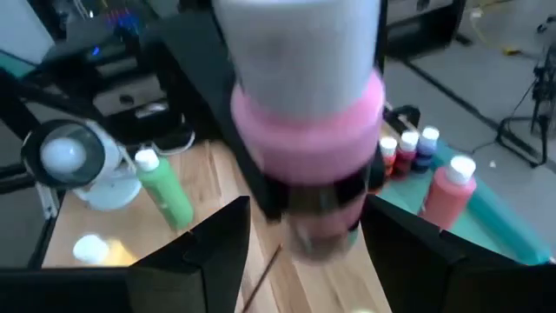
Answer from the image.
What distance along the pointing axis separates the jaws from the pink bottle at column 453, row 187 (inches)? Along the gripper's pointing direction, the pink bottle at column 453, row 187 lies ahead of the fingertips by 8.7 in.
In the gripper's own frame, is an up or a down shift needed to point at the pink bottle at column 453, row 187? To aim directly at the pink bottle at column 453, row 187, the end effector must shift, in its own frame, down.
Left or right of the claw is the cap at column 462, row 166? Measured against the claw, the cap at column 462, row 166 lies right.
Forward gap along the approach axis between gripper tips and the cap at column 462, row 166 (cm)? Counting only the direction the gripper points, the cap at column 462, row 166 is ahead of the jaw tips by 22.1 cm.
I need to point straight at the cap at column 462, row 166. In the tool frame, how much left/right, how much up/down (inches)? To center the cap at column 462, row 166 on the tool axis, the gripper moves 8.2 in to the right and 3.0 in down.
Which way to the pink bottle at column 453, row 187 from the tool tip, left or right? The pink bottle at column 453, row 187 lies to the gripper's right.
